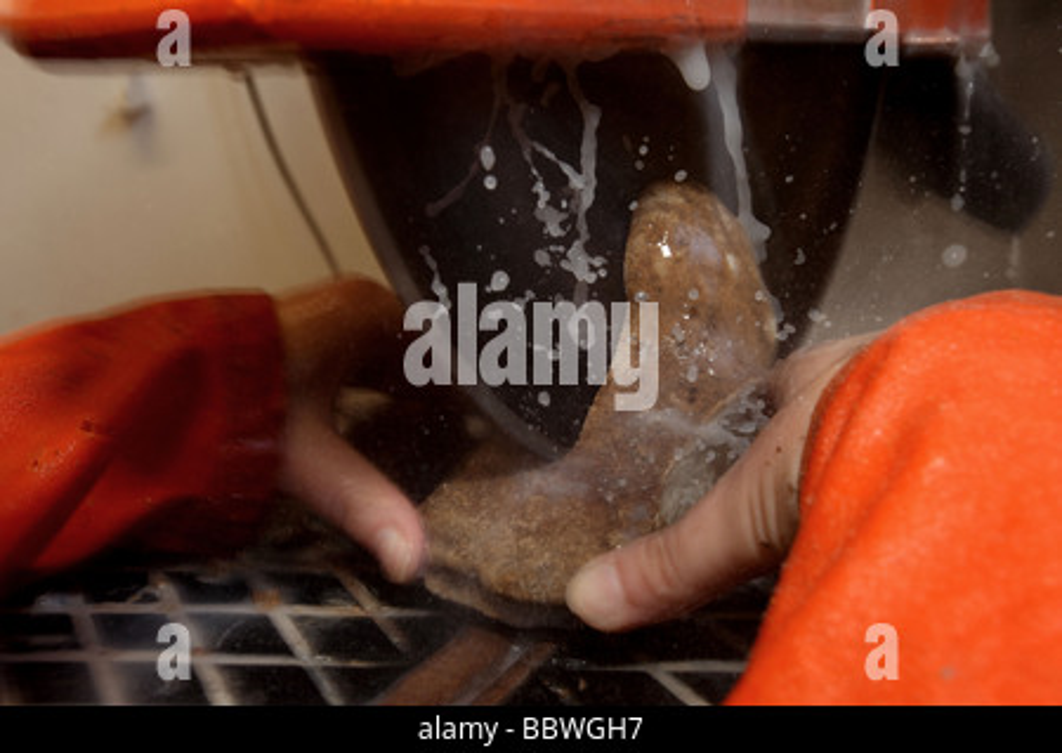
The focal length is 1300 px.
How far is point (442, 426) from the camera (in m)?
0.48
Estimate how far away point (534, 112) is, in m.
0.44
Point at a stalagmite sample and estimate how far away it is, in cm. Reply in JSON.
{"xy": [617, 449], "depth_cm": 46.1}
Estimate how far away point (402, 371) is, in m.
0.47
